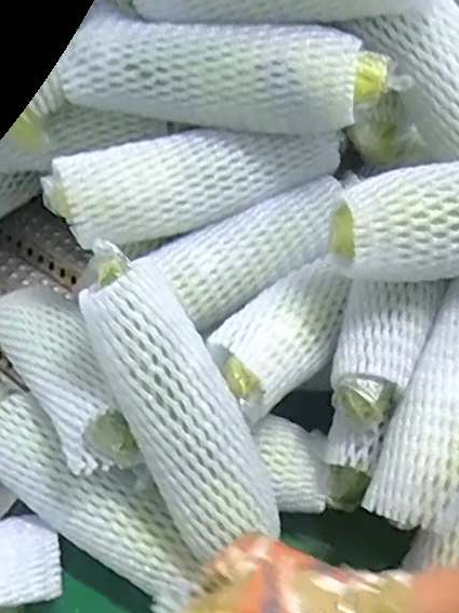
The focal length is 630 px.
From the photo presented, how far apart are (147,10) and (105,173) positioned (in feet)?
0.42

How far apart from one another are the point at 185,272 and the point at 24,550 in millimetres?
232

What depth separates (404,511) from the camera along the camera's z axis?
14.91 inches

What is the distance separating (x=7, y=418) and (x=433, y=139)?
0.38 m

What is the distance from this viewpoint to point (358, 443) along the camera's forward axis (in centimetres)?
43.2

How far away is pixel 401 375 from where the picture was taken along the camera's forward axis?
41.2 cm

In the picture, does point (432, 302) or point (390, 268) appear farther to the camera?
point (432, 302)

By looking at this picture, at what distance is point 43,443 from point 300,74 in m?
0.32

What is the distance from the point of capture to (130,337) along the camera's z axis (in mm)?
384

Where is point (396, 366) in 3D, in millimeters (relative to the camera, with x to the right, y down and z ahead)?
(111, 40, 412)

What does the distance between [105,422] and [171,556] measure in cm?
10.6

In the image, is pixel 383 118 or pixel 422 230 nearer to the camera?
pixel 422 230

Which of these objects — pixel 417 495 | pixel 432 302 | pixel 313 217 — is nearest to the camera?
pixel 417 495

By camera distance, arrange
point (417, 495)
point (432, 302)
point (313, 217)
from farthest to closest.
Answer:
point (313, 217) → point (432, 302) → point (417, 495)

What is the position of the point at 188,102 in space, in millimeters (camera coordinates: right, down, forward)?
(-28, -143, 459)

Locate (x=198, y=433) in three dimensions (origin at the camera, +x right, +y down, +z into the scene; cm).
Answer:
(-1.9, 7.9, 39.2)

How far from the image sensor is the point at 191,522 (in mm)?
405

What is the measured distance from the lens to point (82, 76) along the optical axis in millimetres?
471

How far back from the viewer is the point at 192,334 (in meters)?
0.41

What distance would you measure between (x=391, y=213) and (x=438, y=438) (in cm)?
14.3

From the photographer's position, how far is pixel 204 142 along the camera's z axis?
466 millimetres

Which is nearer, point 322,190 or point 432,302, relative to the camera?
point 432,302

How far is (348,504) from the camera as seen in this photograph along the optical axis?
45.8 cm
